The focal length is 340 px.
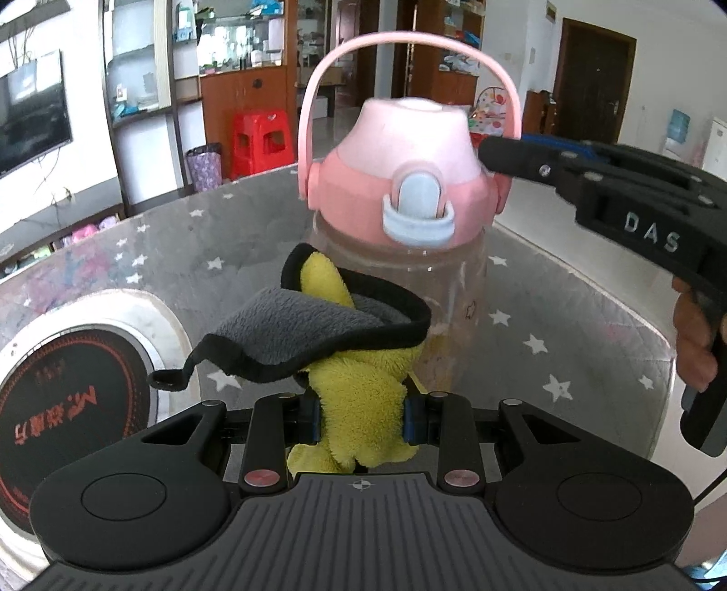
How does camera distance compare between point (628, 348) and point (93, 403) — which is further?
point (628, 348)

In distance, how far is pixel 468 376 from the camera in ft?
0.899

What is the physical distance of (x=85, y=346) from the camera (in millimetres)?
266

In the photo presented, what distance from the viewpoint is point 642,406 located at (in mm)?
241

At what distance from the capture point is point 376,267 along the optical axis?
16.1cm

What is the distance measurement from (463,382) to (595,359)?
0.527 ft

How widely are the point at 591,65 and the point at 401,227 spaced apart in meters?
5.019

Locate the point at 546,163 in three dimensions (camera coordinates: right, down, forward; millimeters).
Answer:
(81, -59, 125)

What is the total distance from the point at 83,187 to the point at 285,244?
2204 mm

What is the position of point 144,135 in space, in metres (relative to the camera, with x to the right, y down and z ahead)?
(-1.388, -1.044, 1.663)

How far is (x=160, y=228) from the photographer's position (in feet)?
1.439

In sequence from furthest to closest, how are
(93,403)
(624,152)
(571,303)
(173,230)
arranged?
1. (173,230)
2. (571,303)
3. (93,403)
4. (624,152)

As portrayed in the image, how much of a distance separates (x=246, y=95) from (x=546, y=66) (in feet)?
12.257

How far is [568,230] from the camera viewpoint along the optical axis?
2.221 meters

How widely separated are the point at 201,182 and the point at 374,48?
4.126 m

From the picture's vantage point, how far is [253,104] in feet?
6.873

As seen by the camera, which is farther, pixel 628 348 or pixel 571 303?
pixel 571 303

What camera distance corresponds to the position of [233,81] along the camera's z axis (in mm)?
1887

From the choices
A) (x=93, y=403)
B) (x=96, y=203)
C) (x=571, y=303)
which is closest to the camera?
(x=93, y=403)

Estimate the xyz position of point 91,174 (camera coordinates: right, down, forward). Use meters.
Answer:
(-1.769, -0.814, 1.581)

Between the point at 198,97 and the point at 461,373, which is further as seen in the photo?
the point at 198,97

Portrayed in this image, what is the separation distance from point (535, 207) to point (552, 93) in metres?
2.516

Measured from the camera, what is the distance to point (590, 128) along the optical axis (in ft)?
10.936
